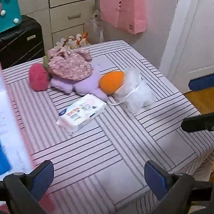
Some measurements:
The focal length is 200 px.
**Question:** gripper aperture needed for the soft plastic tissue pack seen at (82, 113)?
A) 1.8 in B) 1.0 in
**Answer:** A

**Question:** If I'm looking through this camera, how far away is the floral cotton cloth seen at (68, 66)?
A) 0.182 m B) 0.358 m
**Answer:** B

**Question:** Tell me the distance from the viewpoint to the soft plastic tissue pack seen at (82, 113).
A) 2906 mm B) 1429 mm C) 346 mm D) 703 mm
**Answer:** C

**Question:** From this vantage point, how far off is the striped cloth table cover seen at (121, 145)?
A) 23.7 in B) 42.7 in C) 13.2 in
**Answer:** C

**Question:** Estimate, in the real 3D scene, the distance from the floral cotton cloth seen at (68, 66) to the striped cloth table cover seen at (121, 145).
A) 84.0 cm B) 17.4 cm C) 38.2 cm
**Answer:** B

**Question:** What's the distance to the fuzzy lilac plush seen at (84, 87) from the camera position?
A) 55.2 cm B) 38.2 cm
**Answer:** B

